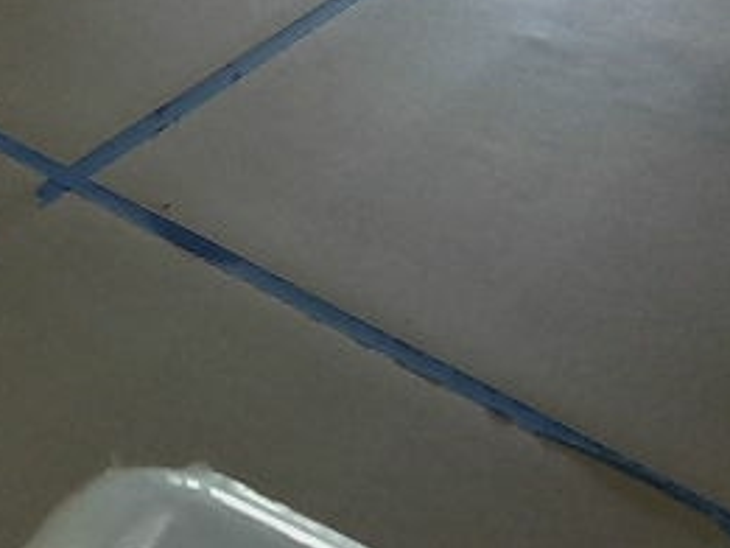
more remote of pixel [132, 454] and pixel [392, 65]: pixel [392, 65]
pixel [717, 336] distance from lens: 47.8 centimetres
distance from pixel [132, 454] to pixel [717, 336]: 21.7 centimetres
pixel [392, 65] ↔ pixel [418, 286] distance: 16.1 centimetres
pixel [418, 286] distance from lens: 46.6 centimetres
